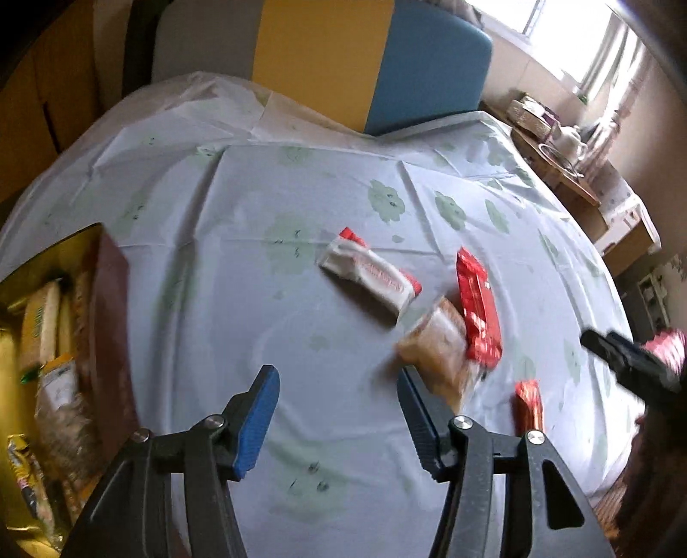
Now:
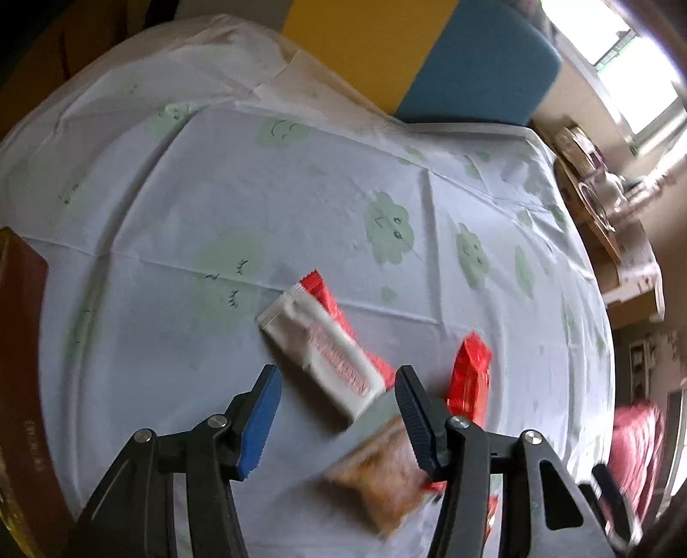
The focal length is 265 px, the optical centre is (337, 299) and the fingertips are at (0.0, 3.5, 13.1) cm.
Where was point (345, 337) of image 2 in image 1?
[378, 257]
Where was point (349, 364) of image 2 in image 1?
[385, 273]
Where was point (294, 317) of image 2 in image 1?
[341, 253]
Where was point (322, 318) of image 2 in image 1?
[360, 250]
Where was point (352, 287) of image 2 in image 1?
[373, 237]
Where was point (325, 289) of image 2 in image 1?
[356, 236]
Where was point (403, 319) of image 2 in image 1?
[412, 253]
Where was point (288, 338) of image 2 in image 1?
[340, 266]
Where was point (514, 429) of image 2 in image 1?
[528, 329]
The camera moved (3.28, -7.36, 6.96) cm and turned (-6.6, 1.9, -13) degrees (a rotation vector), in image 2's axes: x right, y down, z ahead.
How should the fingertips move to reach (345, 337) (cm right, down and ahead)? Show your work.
Match in image 1: (378, 257)
Lens distortion: small
With the camera's turn undone = (378, 257) rotated by (6.6, -1.9, 13) degrees = (382, 235)
Parallax in y = 235 - 337 = -102 px
Pixels from centre = 235 - 299 = -64 px
Depth = (focal length · move down - pixels from centre · move ahead) / parallax = (265 · (-7.36) - (-64) · 6.96) / (-102) = (-1950.4 - (-445.44)) / (-102) = -1504.96 / (-102) = 14.8 cm
Right of the camera = (x - centre x) · depth / focal length = (345 - 337) · 14.8 / 265 = 0.4 cm
Down from the camera = (y - centre y) · depth / focal length = (337 - 299) · 14.8 / 265 = 2.1 cm
From the fingertips = (right, down, depth) - fingertips = (0.4, 2.1, 14.8) - (0.0, 3.5, 13.1) = (0.4, -1.4, 1.7) cm
Between the fingers? no
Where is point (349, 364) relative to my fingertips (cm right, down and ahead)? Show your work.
Match in image 1: (385, 273)
Lens distortion: small
With the camera's turn undone = (385, 273) rotated by (6.6, -1.9, 13) degrees = (385, 253)
Parallax in y = 253 - 364 = -111 px
Pixels from centre = 253 - 299 = -46 px
Depth = (focal length · move down - pixels from centre · move ahead) / parallax = (265 · (-7.36) - (-46) · 6.96) / (-111) = (-1950.4 - (-320.16)) / (-111) = -1630.24 / (-111) = 14.7 cm
Right of the camera = (x - centre x) · depth / focal length = (349 - 337) · 14.7 / 265 = 0.7 cm
Down from the camera = (y - centre y) · depth / focal length = (364 - 299) · 14.7 / 265 = 3.6 cm
From the fingertips = (right, down, depth) - fingertips = (0.7, 3.6, 14.7) - (0.0, 3.5, 13.1) = (0.7, 0.1, 1.6) cm
Between the fingers? no
